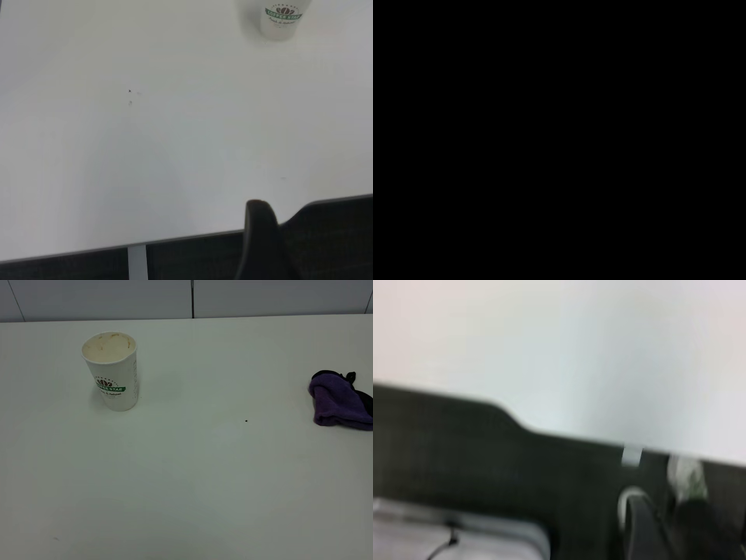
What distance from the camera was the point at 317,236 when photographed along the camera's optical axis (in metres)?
1.333

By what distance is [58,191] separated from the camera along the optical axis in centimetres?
49.1

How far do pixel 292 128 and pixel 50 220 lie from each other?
361mm

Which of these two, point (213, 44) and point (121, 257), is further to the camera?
point (121, 257)

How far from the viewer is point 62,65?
0.587 meters

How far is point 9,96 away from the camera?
0.561 meters

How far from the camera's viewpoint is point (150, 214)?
1.556ft

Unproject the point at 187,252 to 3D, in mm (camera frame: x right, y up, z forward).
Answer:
(-12, -403, 1328)

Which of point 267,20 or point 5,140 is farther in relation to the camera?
point 267,20

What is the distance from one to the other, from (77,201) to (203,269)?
92.3 centimetres

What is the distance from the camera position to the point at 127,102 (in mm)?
554

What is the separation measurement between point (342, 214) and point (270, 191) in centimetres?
101.8

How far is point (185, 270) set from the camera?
1302 mm

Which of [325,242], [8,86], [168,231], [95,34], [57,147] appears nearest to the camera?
[168,231]

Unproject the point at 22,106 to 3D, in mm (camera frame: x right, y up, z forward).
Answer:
(-257, 58, 552)

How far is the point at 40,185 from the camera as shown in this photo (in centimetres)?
49.5

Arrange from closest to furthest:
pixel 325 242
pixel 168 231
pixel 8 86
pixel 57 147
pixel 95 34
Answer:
pixel 168 231
pixel 57 147
pixel 8 86
pixel 95 34
pixel 325 242

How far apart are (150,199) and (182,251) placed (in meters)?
0.907

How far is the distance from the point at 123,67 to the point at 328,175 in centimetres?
35.5

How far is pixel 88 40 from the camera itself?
23.98 inches

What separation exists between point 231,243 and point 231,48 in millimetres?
918

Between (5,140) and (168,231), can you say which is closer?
(168,231)

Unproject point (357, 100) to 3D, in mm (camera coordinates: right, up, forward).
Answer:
(256, 67, 550)
